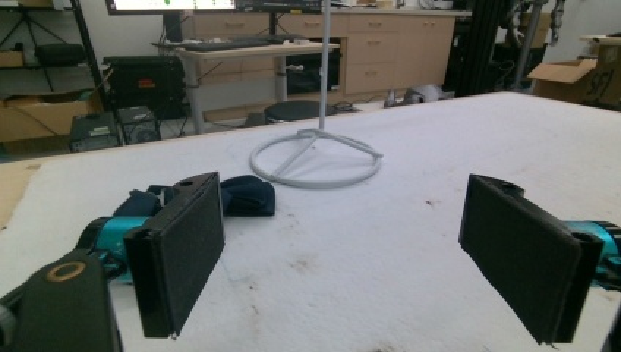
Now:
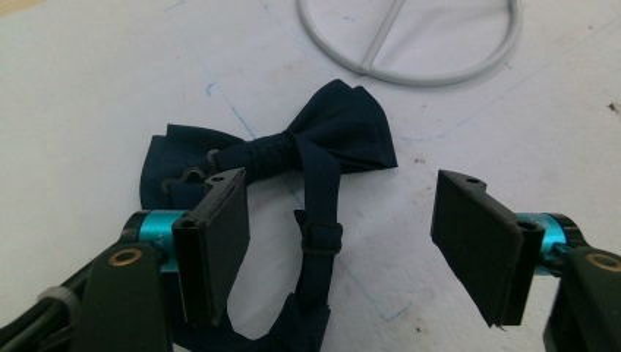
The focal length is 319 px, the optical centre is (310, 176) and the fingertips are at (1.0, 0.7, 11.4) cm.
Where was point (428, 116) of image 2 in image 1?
[306, 199]
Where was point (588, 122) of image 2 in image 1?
[409, 207]
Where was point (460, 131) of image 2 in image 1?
[324, 205]
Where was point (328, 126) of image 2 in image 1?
[238, 187]
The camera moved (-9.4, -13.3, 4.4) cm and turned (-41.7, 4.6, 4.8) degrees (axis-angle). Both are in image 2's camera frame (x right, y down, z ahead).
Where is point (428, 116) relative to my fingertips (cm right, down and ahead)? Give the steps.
In image 1: (306, 199)
Lens distortion: small
With the camera's turn undone = (306, 199) rotated by (41.7, -4.6, -4.8) degrees = (265, -68)
Shift in y = -68 − 116 = -184 px
Pixels from centre = -68 − 176 = -244 px
Depth = (focal length × move down − pixels from centre × move ahead) ÷ shift = (319 × (-13.3) − (-244) × 4.4) ÷ (-184) = (-4242.7 − (-1073.6)) ÷ (-184) = -3169.1 ÷ (-184) = 17.2 cm
Right of the camera = (x − centre x) × depth ÷ focal length = (428 − 310) × 17.2 ÷ 319 = 6.4 cm
Down from the camera = (y − centre y) × depth ÷ focal length = (116 − 176) × 17.2 ÷ 319 = -3.2 cm
Offset = (right, down, depth) − fingertips = (6.4, -3.2, 17.2) − (1.0, 0.7, 11.4) = (5.4, -3.9, 5.8) cm
If I closed now, would that point be between the fingertips? no
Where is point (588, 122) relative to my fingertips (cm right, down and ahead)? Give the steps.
In image 1: (409, 207)
Lens distortion: small
With the camera's turn undone = (409, 207) rotated by (41.7, -4.6, -4.8) degrees = (392, -65)
Shift in x = 392 − 588 = -196 px
Pixels from centre = 392 − 310 = 82 px
Depth = (focal length × move right − pixels from centre × move ahead) ÷ shift = (319 × (-9.4) − 82 × 4.4) ÷ (-196) = (-2998.6 − 360.8) ÷ (-196) = -3359.4 ÷ (-196) = 17.1 cm
Right of the camera = (x − centre x) × depth ÷ focal length = (588 − 310) × 17.1 ÷ 319 = 14.9 cm
Down from the camera = (y − centre y) × depth ÷ focal length = (122 − 176) × 17.1 ÷ 319 = -2.9 cm
Offset = (right, down, depth) − fingertips = (14.9, -2.9, 17.1) − (1.0, 0.7, 11.4) = (13.9, -3.6, 5.7) cm
If I closed now, would that point be between the fingertips? no
